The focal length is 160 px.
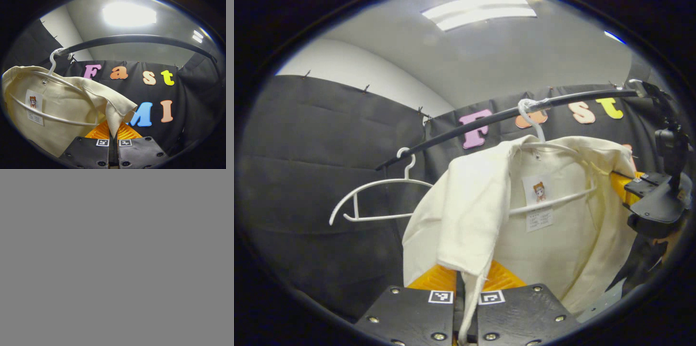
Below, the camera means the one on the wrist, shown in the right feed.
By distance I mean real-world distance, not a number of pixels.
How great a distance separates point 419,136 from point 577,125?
1.346 metres

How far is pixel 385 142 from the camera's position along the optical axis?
3.419ft

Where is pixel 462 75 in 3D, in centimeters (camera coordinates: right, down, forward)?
(-4.3, -174.7, 197.8)

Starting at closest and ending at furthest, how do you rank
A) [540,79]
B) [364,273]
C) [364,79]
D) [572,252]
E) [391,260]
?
[572,252] < [364,273] < [391,260] < [364,79] < [540,79]

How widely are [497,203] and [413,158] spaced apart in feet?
1.222

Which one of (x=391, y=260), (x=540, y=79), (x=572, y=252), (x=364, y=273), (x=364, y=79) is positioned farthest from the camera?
(x=540, y=79)

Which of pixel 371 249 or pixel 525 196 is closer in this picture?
pixel 525 196

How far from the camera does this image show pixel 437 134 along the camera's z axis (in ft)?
4.490

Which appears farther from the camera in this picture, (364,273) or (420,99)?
(420,99)

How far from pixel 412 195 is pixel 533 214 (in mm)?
1026

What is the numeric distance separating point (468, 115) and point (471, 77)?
4.489ft

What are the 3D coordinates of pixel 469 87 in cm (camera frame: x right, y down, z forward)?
(6.8, -166.0, 224.7)

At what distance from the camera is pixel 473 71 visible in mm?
1871

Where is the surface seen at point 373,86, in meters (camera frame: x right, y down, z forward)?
(-0.992, -1.072, 1.191)

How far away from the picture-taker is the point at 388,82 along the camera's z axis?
4.609 feet

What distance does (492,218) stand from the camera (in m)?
0.126

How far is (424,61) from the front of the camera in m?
1.635

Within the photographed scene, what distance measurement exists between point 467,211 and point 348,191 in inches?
34.71

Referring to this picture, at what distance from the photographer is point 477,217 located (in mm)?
127

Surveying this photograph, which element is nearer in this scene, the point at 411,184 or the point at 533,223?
the point at 533,223

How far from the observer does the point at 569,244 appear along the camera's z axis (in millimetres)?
205

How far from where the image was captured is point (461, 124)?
4.184ft

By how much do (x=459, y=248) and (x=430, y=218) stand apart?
0.063 metres
